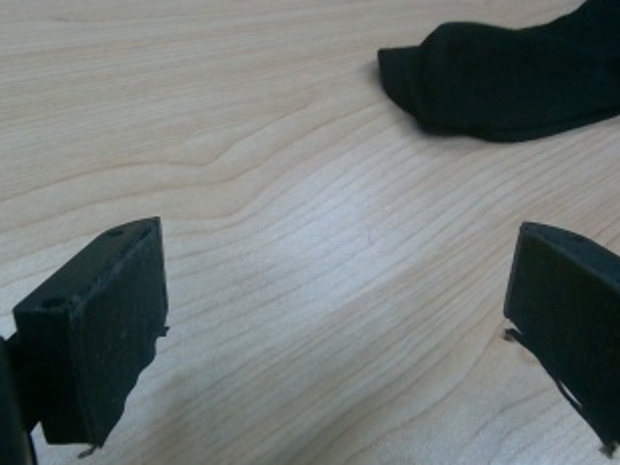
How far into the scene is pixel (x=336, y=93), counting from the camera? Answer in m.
~0.205 m
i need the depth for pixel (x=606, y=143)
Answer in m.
~0.227 m
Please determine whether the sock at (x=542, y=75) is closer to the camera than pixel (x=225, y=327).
no
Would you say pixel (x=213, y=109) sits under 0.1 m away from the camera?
no
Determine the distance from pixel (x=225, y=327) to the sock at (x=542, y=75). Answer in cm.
~21.3 cm
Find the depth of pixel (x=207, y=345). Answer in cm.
~12.2 cm
